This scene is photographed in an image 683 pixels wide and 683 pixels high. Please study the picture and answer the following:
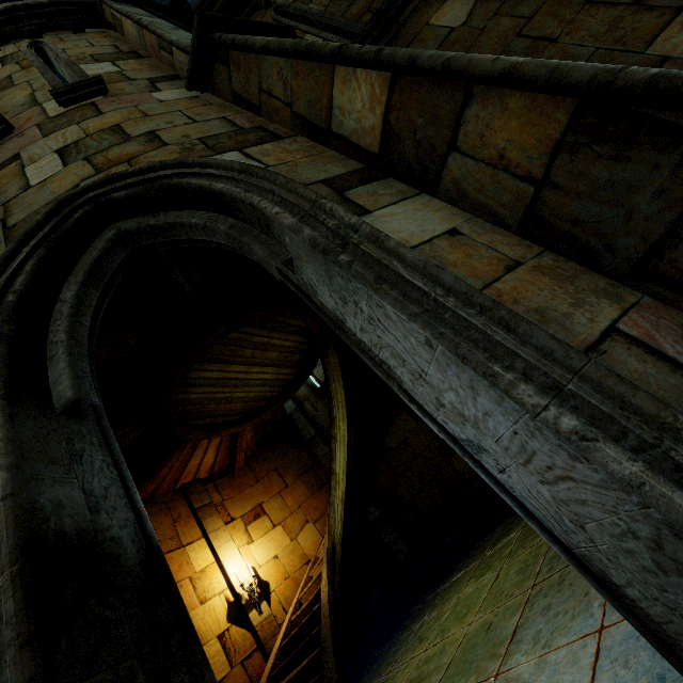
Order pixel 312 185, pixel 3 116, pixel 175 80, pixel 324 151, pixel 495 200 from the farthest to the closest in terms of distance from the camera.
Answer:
1. pixel 175 80
2. pixel 3 116
3. pixel 324 151
4. pixel 312 185
5. pixel 495 200

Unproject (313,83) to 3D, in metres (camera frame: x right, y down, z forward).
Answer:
(-0.21, -1.89, 2.50)

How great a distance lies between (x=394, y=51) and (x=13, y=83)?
195 inches

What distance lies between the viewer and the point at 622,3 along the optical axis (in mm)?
3180

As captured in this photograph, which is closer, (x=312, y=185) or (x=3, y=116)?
(x=312, y=185)

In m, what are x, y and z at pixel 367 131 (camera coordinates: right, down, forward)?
(0.18, -1.41, 2.29)

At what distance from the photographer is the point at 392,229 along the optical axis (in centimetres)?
183

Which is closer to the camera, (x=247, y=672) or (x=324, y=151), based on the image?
(x=324, y=151)

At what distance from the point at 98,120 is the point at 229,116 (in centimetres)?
125

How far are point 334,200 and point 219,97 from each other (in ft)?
8.78

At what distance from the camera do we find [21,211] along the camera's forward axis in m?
2.47

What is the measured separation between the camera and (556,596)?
3.10 m

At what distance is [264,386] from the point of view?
799cm

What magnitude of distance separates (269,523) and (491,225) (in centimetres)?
961

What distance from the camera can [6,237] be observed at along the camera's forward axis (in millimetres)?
2328

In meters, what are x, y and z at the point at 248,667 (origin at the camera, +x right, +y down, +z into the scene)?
(-1.86, 6.49, 6.80)

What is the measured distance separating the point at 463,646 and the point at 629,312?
4.33m

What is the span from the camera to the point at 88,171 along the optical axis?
8.50ft

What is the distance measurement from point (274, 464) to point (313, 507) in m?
1.70

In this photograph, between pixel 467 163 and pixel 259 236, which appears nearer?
pixel 467 163

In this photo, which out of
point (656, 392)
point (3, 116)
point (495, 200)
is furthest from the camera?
point (3, 116)

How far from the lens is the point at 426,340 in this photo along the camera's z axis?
1.42 metres

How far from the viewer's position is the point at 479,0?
4055 mm
